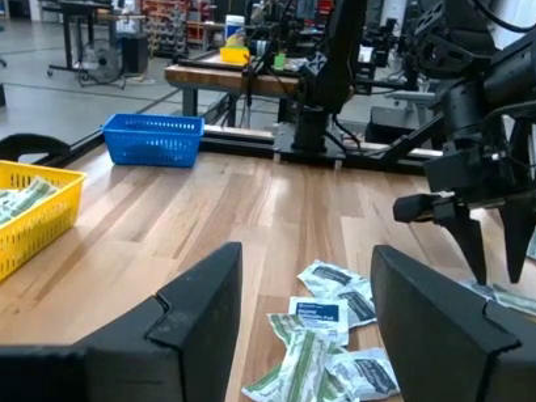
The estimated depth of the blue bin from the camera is 65.9 centimetres.
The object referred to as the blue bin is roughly 14.3 centimetres long.
